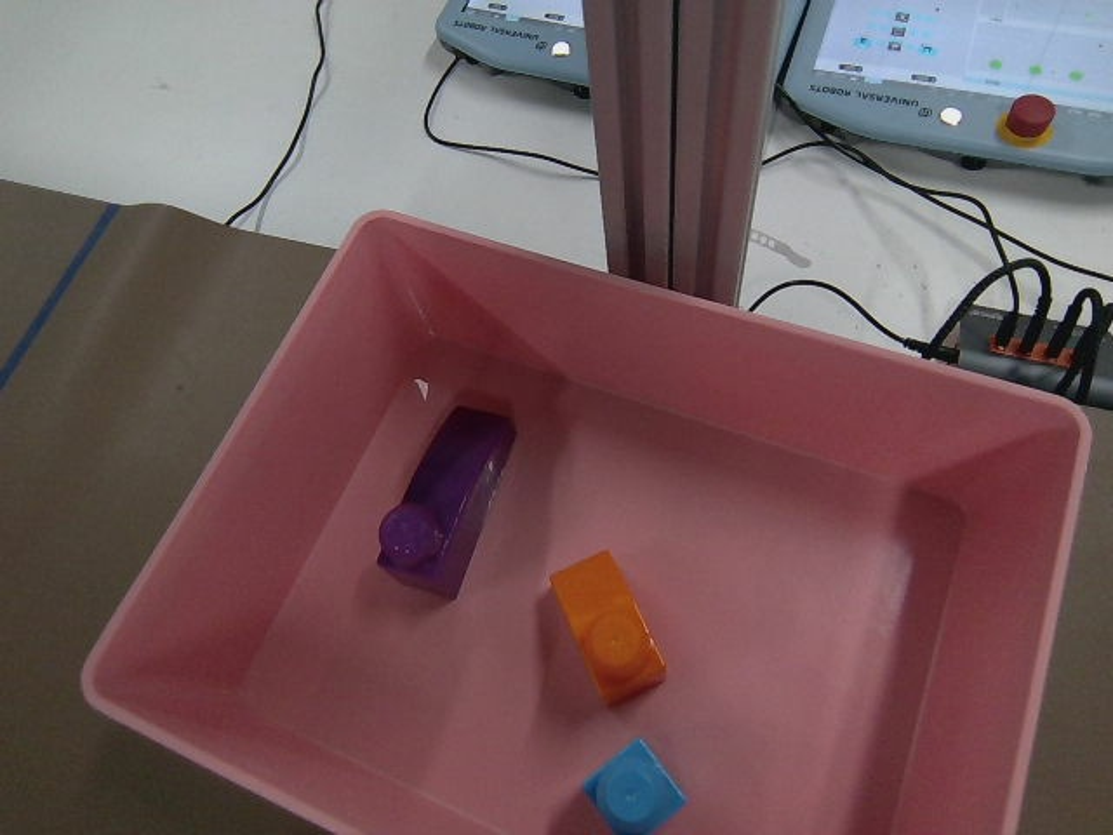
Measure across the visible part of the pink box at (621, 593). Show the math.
Actual span ≈ 32.1 cm
Edges: (202, 477), (1037, 708)
Span in the image = √((1037 − 202)² + (708 − 477)²) = 866 px
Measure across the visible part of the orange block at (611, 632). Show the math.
Actual span ≈ 6.5 cm
Edges: (579, 562), (638, 691)
Span in the image = √((638 − 579)² + (691 − 562)²) = 142 px
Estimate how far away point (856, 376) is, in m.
0.338
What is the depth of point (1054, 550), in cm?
28.4
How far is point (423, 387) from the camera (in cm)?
45.4
